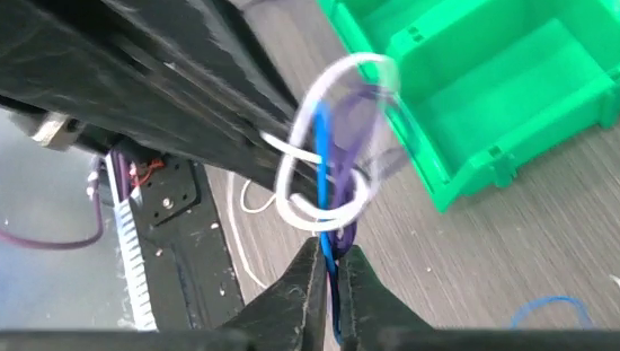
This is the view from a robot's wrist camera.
Compute the depth of pixel 196,299 in camera coordinates.
Answer:
49.1 cm
Camera-to-pixel 295,173 range?
Answer:
12.3 cm
camera to pixel 501,225 distance pls
Answer:
37.9 cm
Not the pixel distance, the real one: how far is pixel 293,312 from pixel 295,173?
Answer:
4.3 cm
